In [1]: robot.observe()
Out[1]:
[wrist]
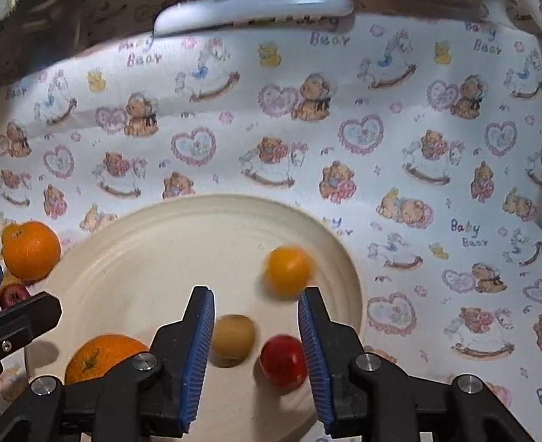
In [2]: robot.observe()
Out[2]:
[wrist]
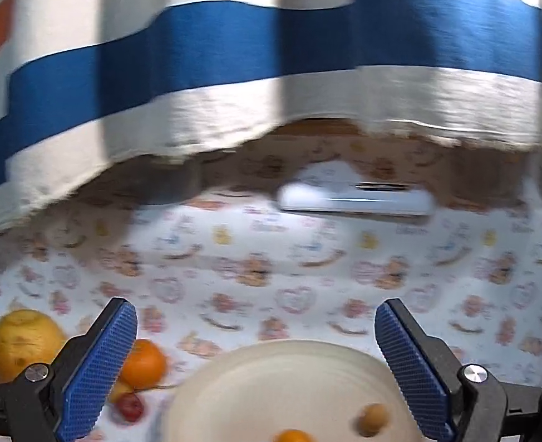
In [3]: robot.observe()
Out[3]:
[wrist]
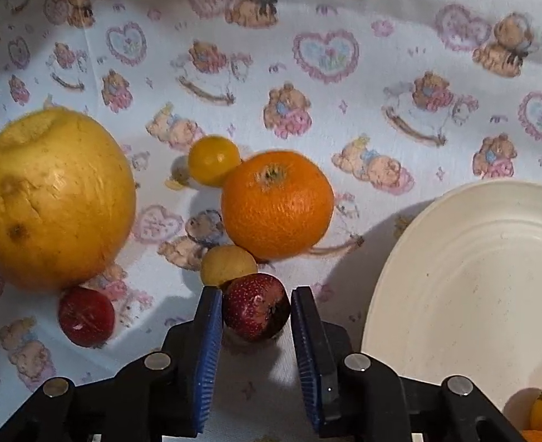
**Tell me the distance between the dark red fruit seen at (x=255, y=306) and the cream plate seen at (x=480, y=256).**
4.3 in.

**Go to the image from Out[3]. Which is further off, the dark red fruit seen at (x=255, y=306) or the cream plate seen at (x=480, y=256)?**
The cream plate.

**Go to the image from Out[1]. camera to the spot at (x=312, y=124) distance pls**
9.8 in.

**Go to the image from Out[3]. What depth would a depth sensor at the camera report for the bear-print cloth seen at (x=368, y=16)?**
5.5 in.

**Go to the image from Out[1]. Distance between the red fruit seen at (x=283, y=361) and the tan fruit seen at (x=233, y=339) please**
1.1 in.

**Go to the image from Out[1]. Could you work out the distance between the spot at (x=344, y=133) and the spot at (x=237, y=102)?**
3.4 in.

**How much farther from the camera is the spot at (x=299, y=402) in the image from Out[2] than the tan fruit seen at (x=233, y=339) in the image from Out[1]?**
4.0 in.

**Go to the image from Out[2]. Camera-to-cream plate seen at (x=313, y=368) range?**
11.7 in.

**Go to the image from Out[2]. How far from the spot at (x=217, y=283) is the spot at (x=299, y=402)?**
5.5 in.

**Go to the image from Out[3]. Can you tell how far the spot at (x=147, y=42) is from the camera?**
7.3 in.

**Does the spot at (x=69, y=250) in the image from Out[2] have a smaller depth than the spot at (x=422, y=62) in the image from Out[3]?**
Nope.

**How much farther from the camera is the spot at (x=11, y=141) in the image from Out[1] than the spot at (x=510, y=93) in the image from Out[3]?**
4.1 in.

